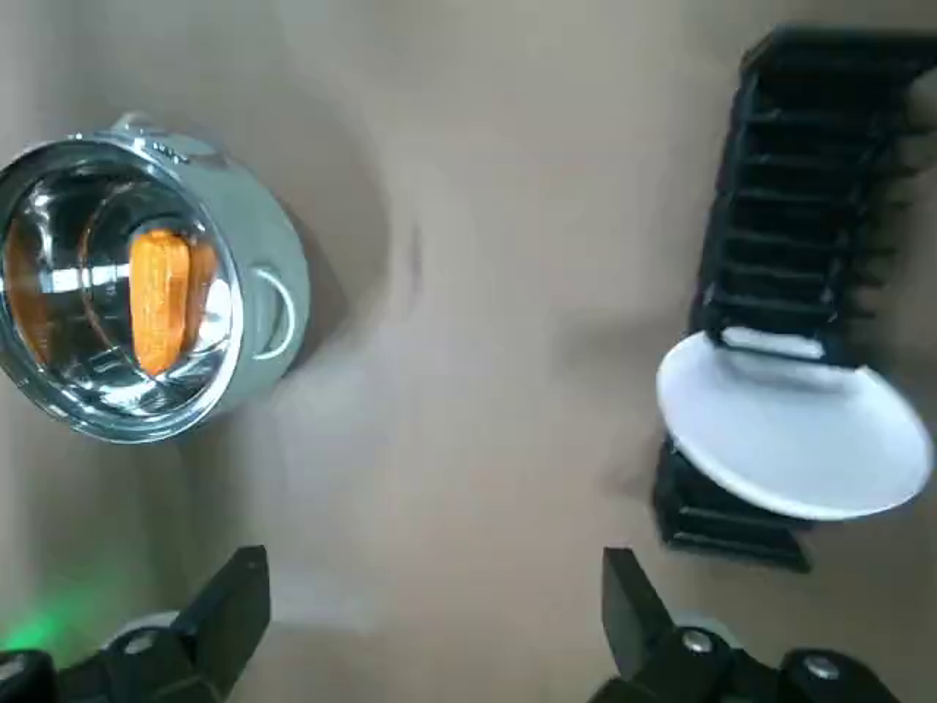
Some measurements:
Say whether the orange corn at [161, 262] is less than 190 millimetres from the pincer tips.
Answer:
No.
